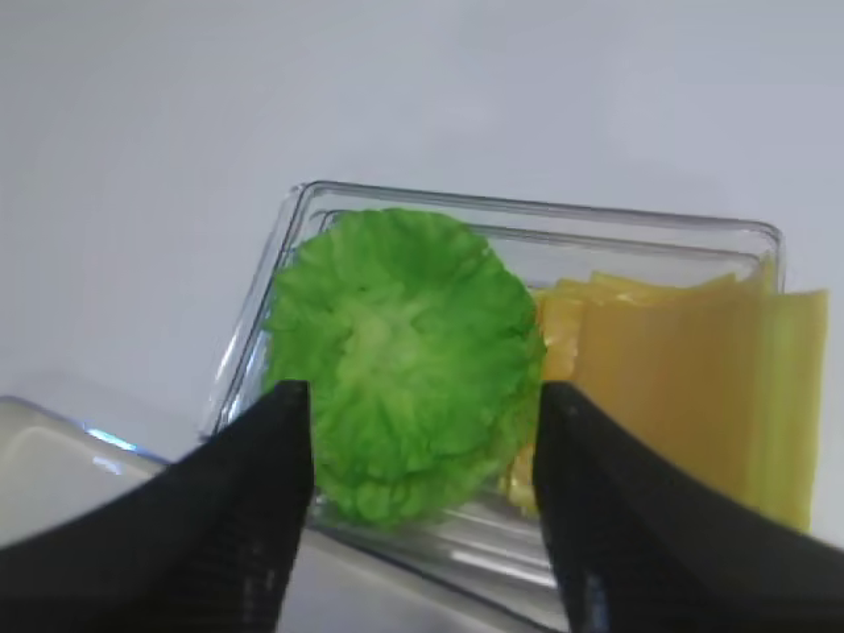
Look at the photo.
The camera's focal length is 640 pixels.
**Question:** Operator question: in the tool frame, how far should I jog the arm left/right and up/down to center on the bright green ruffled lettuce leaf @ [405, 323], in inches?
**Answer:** Shift 0.3 in left and 1.8 in down.

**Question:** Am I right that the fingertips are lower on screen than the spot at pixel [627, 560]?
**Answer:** No.

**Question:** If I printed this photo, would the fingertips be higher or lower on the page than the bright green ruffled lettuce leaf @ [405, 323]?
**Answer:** In the photo, the fingertips appear lower than the bright green ruffled lettuce leaf @ [405, 323].

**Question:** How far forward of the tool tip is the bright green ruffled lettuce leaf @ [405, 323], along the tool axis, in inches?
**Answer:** Something like 5.9 in.

